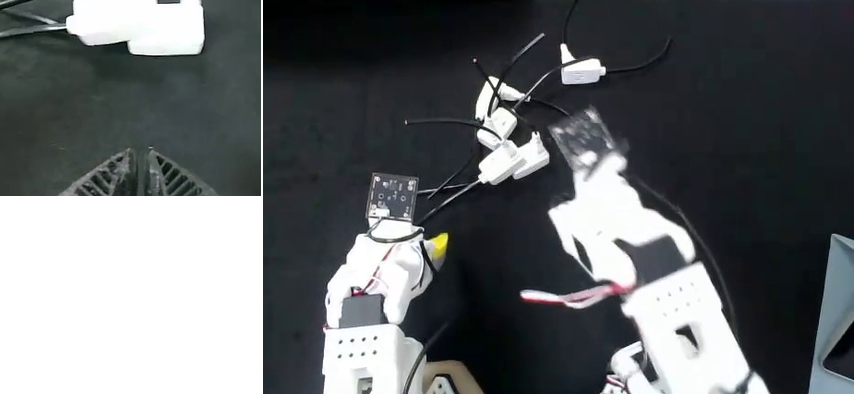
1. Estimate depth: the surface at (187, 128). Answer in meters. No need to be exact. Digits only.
0.22
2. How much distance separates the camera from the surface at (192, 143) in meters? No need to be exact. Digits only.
0.22
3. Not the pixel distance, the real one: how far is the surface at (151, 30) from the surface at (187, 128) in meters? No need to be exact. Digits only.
0.07
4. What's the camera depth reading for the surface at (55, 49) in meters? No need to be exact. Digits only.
0.24
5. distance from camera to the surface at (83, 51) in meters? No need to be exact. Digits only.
0.24
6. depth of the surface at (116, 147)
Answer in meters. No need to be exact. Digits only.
0.22
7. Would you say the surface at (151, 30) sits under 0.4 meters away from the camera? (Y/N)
Y.
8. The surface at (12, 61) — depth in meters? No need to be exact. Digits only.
0.24
